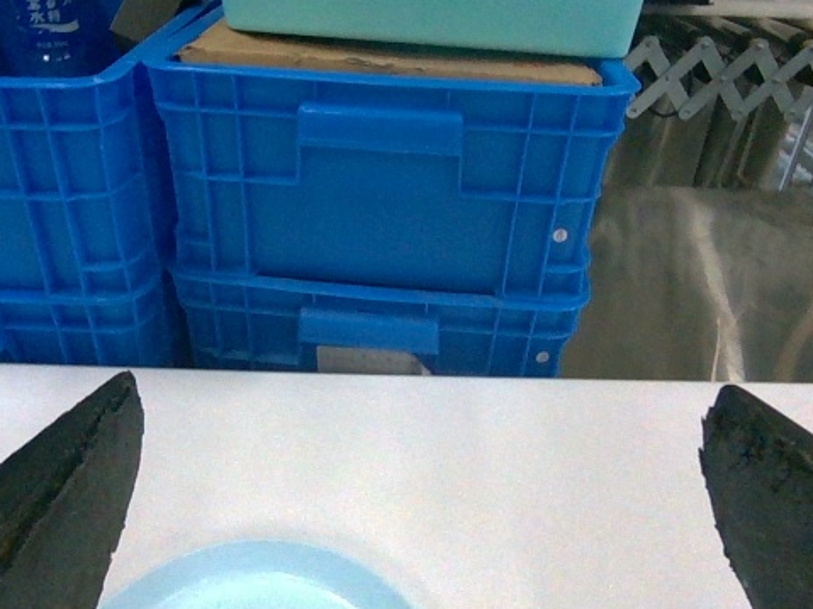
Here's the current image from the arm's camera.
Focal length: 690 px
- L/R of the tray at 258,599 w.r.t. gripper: left
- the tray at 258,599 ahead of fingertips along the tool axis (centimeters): 13.0
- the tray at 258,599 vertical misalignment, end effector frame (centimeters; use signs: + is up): -25.5
